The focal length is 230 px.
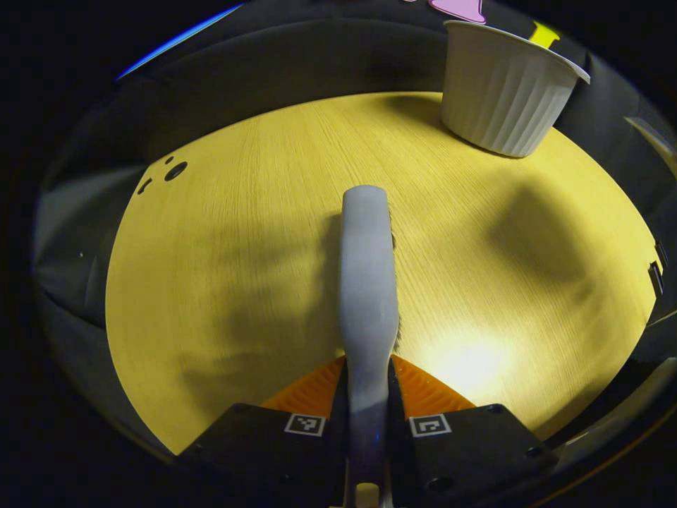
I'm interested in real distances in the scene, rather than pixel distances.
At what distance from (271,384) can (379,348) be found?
0.325 feet

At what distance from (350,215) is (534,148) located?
0.305 meters

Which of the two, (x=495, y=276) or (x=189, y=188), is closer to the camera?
(x=495, y=276)

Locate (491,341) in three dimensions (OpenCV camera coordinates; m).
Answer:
(0.115, 0.077, 0.131)

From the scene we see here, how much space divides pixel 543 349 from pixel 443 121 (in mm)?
349

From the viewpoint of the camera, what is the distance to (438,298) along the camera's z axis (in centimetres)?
15.3

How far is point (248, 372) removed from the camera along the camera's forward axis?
0.145 metres

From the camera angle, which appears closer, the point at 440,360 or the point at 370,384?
the point at 370,384

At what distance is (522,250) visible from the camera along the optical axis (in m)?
0.160

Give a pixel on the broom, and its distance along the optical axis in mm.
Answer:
(367, 282), 119 mm

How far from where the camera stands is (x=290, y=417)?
6.3 cm

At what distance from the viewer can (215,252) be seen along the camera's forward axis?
0.640ft

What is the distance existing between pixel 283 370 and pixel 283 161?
0.245m

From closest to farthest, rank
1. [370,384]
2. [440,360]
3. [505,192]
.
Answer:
1. [370,384]
2. [440,360]
3. [505,192]

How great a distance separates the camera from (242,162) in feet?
0.844

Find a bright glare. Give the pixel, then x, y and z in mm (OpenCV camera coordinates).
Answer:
(469, 363), at (93, 93, 127)

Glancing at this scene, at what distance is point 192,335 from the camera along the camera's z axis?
16.1 centimetres

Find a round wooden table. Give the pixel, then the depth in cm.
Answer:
(257,233), 19.8 cm

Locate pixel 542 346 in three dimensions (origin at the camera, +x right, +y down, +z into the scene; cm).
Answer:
(17.1, 9.1, 11.7)

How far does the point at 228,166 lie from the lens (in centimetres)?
25.9
